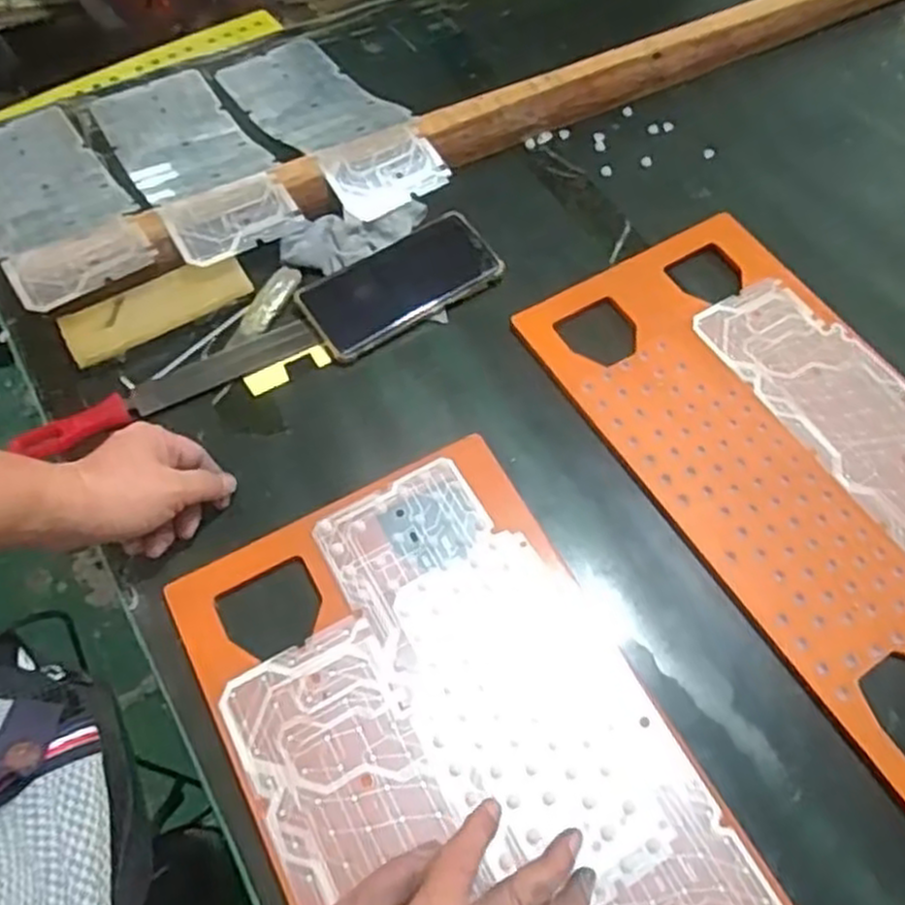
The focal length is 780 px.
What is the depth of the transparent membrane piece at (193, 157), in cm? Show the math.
Opposite edges: (144, 83), (253, 246)
Actual size parallel to the image plane ≈ 17.4 cm
Apparent size = √((253 − 144)² + (246 − 83)²) = 196 px
Depth = focal length × actual size / apparent size = 780 × 17.4 / 196 = 69.2 cm
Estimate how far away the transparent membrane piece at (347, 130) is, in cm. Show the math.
Opposite edges: (268, 49), (420, 197)
Actual size parallel to the image plane ≈ 19.7 cm
Apparent size = √((420 − 268)² + (197 − 49)²) = 212 px
Depth = focal length × actual size / apparent size = 780 × 19.7 / 212 = 72.5 cm
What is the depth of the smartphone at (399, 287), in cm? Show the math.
Opposite edges: (314, 331), (482, 238)
Actual size parallel to the image plane ≈ 15.7 cm
Apparent size = √((482 − 314)² + (331 − 238)²) = 192 px
Depth = focal length × actual size / apparent size = 780 × 15.7 / 192 = 63.8 cm
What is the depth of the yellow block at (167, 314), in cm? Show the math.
Opposite edges: (66, 348), (245, 273)
Actual size parallel to the image plane ≈ 15.1 cm
Apparent size = √((245 − 66)² + (348 − 273)²) = 194 px
Depth = focal length × actual size / apparent size = 780 × 15.1 / 194 = 60.7 cm
